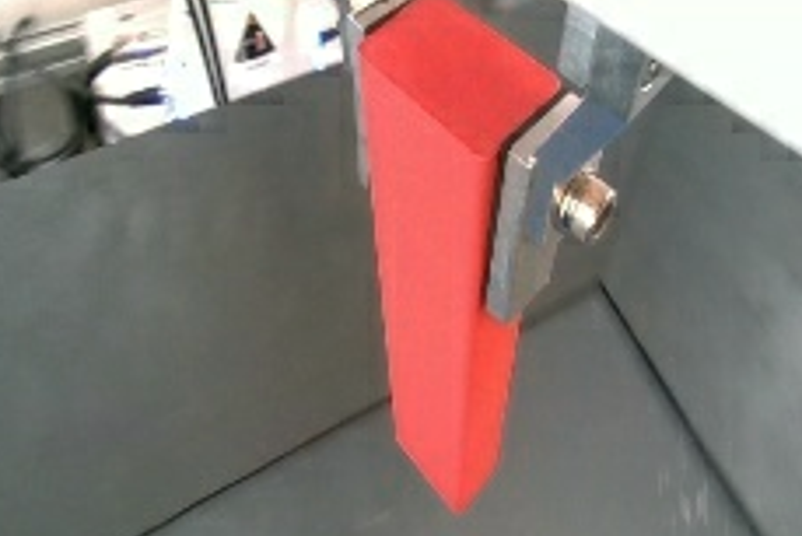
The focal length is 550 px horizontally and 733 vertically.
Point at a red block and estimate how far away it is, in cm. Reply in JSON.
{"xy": [443, 92], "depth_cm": 12.2}
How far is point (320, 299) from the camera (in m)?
0.437
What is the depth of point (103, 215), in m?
0.367
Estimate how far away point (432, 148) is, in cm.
12.4
